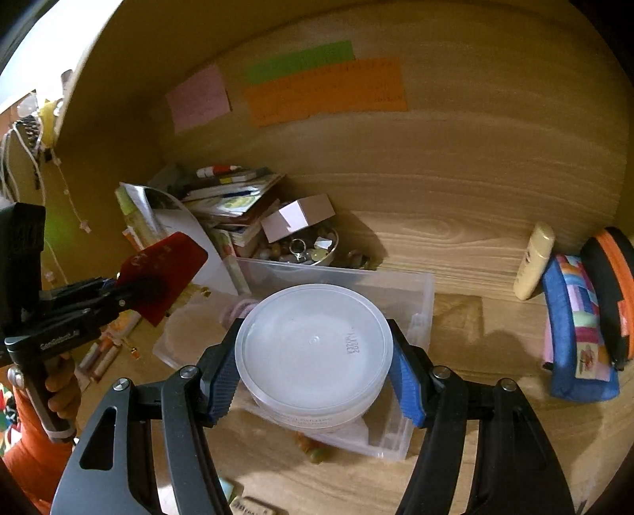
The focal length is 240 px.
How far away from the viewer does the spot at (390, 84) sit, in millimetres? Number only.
200
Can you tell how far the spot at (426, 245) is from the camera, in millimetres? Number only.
313
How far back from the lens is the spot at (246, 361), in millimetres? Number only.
90
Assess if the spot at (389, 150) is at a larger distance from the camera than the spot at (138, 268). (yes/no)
Yes
